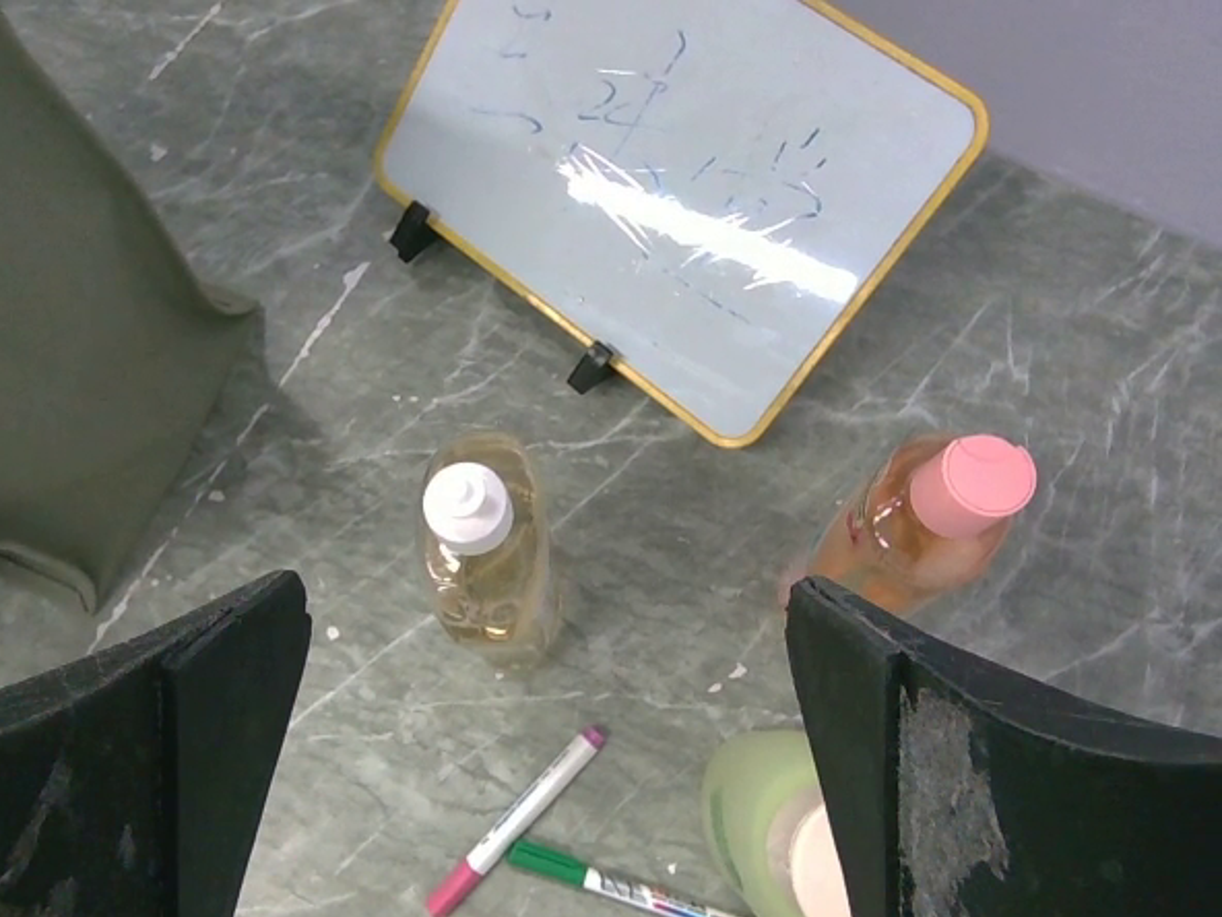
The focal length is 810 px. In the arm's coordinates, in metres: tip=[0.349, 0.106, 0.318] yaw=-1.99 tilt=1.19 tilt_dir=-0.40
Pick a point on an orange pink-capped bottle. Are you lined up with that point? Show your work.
Orange pink-capped bottle: pixel (925, 525)
Going straight down, the gripper lands at: (593, 690)
Offset right in the image ≈ 0.122 m
Offset up in the image ≈ 0.047 m
Image right, in the arm's axes = (cos(yaw), sin(yaw)) = (cos(-1.99), sin(-1.99)) = (-0.407, -0.913)
Image up, in the arm's axes = (-sin(yaw), cos(yaw)) = (0.913, -0.407)
Move = offset right × image right + offset up × image up = 0.122 × (-0.407, -0.913) + 0.047 × (0.913, -0.407) = (-0.007, -0.131) m
Target = tip + move = (0.349, 0.106) + (-0.007, -0.131) = (0.342, -0.025) m
Length of the move = √((-0.007)² + (-0.131)²) = 0.131 m
Lined up (within 0.02 m)? 0.131 ≥ 0.02, so no
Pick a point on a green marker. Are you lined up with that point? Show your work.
Green marker: pixel (535, 858)
Going straight down, the gripper lands at: (593, 690)
Offset right in the image ≈ -0.029 m
Offset up in the image ≈ -0.084 m
Image right, in the arm's axes = (cos(yaw), sin(yaw)) = (cos(-1.99), sin(-1.99)) = (-0.407, -0.913)
Image up, in the arm's axes = (-sin(yaw), cos(yaw)) = (0.913, -0.407)
Move = offset right × image right + offset up × image up = -0.029 × (-0.407, -0.913) + (-0.084) × (0.913, -0.407) = (-0.065, 0.061) m
Target = tip + move = (0.349, 0.106) + (-0.065, 0.061) = (0.284, 0.167) m
Length of the move = √((-0.065)² + 0.061²) = 0.089 m
Lined up (within 0.02 m)? 0.089 ≥ 0.02, so no
